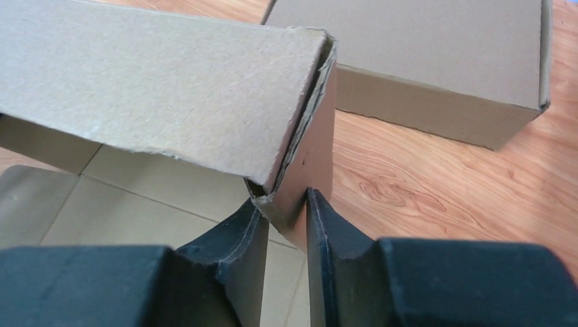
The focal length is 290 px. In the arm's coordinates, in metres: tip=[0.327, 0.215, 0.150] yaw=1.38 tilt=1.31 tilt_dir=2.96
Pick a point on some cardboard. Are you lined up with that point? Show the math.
Cardboard: at (203, 91)
Where the gripper would land if lowered vertically: (274, 197)
Gap right in the image ≈ -0.018 m
Gap up in the image ≈ 0.018 m
Image right, in the arm's axes = (cos(yaw), sin(yaw)) = (cos(1.38), sin(1.38)) = (0.190, 0.982)
Image up, in the arm's axes = (-sin(yaw), cos(yaw)) = (-0.982, 0.190)
Move = gap right × image right + gap up × image up = -0.018 × (0.190, 0.982) + 0.018 × (-0.982, 0.190) = (-0.021, -0.014) m
Goal = tip + move = (0.327, 0.215) + (-0.021, -0.014) = (0.306, 0.201) m
Length of the move = √((-0.021)² + (-0.014)²) = 0.025 m
Lined up (within 0.02 m)? 0.025 ≥ 0.02, so no
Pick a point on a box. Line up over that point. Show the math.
Box: at (444, 59)
Where the gripper would land if lowered vertically: (274, 197)
Gap right in the image ≈ 0.145 m
Gap up in the image ≈ 0.145 m
Image right, in the arm's axes = (cos(yaw), sin(yaw)) = (cos(1.38), sin(1.38)) = (0.190, 0.982)
Image up, in the arm's axes = (-sin(yaw), cos(yaw)) = (-0.982, 0.190)
Move = gap right × image right + gap up × image up = 0.145 × (0.190, 0.982) + 0.145 × (-0.982, 0.190) = (-0.115, 0.170) m
Goal = tip + move = (0.327, 0.215) + (-0.115, 0.170) = (0.212, 0.385) m
Length of the move = √((-0.115)² + 0.170²) = 0.205 m
Lined up already (within 0.02 m)? 0.205 ≥ 0.02, so no
